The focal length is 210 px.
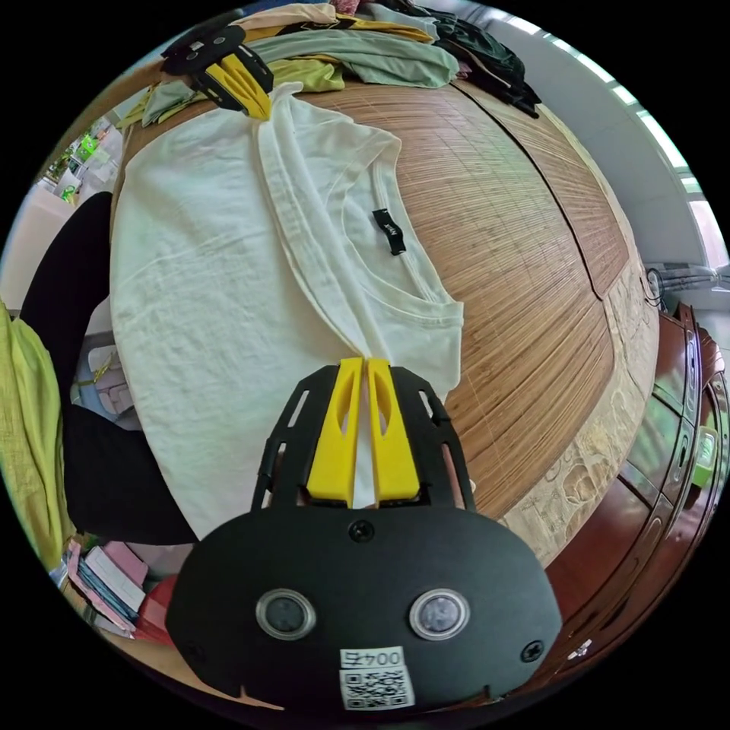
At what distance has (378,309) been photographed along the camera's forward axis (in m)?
0.188

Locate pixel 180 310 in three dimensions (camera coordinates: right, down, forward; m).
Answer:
(-0.180, -0.058, 0.158)

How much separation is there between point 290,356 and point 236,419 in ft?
0.262

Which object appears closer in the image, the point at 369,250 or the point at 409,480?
the point at 409,480

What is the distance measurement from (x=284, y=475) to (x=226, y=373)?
150mm

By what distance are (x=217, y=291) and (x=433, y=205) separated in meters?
0.250

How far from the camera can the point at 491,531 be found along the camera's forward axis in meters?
0.041

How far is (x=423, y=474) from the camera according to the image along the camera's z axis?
0.063 metres

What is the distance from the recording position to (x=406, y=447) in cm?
7.1

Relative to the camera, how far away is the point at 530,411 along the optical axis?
9.63 inches

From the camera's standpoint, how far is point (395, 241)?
0.594 ft

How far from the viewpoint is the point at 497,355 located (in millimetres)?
228

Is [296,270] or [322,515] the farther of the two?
[296,270]

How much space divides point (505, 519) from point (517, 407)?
19.6 centimetres

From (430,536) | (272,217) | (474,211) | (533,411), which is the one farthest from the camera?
(533,411)

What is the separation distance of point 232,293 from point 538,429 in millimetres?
429

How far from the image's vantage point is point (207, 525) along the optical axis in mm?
172

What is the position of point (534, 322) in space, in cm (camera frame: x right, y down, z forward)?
(23.9, -6.5, 23.5)

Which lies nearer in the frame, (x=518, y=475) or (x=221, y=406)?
(x=221, y=406)

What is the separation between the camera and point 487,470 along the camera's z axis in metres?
0.237

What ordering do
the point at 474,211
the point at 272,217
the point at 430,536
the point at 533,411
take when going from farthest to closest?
1. the point at 533,411
2. the point at 474,211
3. the point at 272,217
4. the point at 430,536

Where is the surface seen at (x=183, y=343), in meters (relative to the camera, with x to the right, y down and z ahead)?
(-0.174, -0.025, 0.161)
